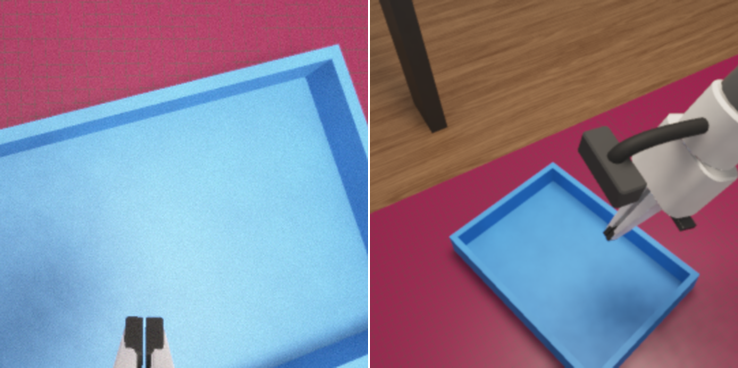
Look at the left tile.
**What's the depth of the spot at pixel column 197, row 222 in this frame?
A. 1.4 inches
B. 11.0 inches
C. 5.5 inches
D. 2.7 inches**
B

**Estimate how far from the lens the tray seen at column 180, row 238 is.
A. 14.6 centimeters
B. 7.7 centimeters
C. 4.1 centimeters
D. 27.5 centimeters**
D

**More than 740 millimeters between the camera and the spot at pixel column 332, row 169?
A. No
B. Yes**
A

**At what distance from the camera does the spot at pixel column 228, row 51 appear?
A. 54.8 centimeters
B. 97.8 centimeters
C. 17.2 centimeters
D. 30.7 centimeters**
D

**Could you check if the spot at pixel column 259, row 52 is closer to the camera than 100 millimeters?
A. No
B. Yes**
A

